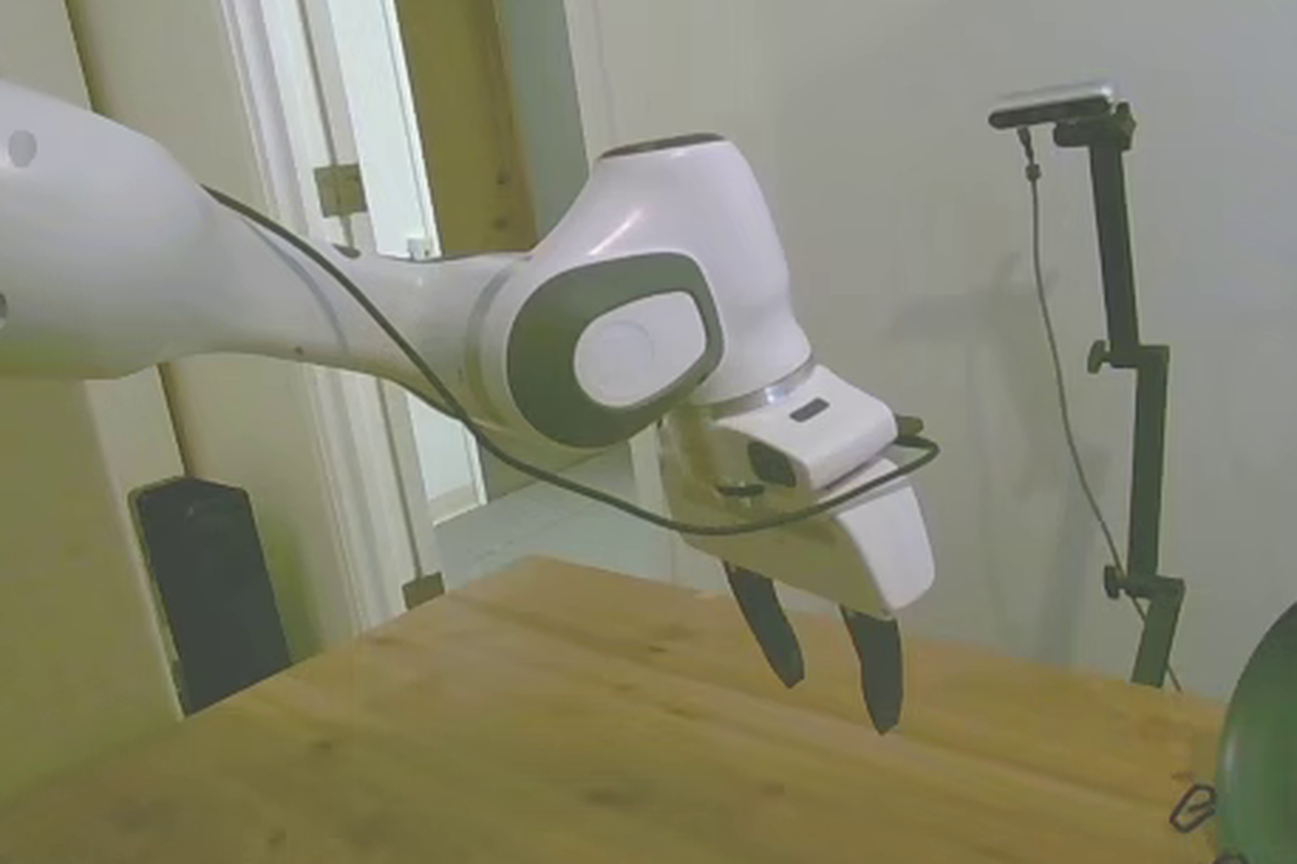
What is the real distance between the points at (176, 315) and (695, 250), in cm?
23.0
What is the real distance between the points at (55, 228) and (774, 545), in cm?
38.1
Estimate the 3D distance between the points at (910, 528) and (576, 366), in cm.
18.8
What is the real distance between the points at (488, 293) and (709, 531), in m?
0.221
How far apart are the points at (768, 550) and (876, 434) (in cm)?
11.2
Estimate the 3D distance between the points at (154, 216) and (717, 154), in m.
0.255
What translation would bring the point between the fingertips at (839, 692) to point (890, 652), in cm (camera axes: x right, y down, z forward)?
2.1, -3.6, -6.0
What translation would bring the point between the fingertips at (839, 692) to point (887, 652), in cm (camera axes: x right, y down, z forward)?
1.9, -3.6, -6.1
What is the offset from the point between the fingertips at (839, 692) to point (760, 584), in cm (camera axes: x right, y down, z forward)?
-4.8, -6.5, 0.6
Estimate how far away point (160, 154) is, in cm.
42.0
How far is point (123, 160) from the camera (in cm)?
39.9
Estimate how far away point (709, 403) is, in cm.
57.8
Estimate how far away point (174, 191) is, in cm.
42.0
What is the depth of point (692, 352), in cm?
52.5
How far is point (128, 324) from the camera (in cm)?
40.9
